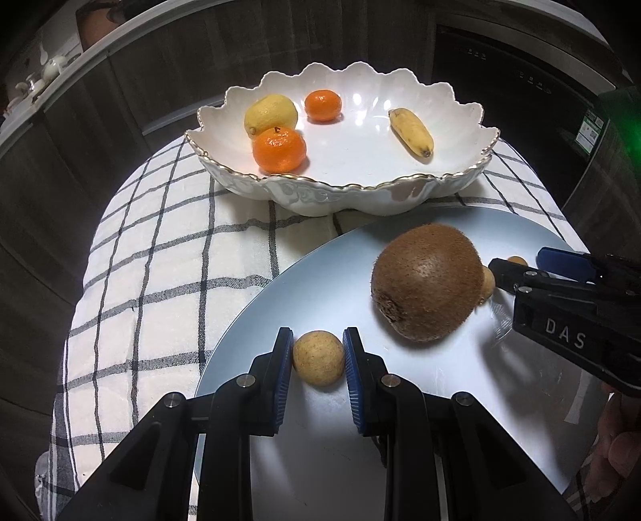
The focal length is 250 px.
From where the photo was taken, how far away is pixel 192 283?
0.550ft

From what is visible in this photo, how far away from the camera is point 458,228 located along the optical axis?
0.516 feet

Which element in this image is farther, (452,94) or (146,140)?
(146,140)

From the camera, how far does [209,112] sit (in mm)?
199

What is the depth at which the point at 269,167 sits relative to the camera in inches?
7.80

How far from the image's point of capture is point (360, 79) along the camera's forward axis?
25.6 cm

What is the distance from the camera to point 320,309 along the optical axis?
14.0cm

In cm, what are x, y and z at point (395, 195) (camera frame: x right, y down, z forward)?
(4.2, -4.1, 12.3)

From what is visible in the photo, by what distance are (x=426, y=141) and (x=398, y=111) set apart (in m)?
0.065

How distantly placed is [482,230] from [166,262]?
255 mm

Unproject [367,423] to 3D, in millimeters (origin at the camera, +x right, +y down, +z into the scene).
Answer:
(14, 44, 61)

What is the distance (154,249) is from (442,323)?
22.9cm

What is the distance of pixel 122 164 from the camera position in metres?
0.629

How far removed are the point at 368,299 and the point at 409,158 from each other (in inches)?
6.34

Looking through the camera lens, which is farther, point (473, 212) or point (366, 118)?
point (366, 118)

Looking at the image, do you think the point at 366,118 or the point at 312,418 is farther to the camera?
the point at 366,118

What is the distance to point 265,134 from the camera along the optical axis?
0.189 meters

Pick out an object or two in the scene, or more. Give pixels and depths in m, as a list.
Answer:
- white scalloped bowl (453, 104): 0.196 m
- lemon (271, 115): 0.197 m
- brown kiwi (428, 281): 0.097 m
- white checked cloth (160, 256): 0.184 m
- pale blue plate (337, 280): 0.144 m
- small banana (412, 133): 0.205 m
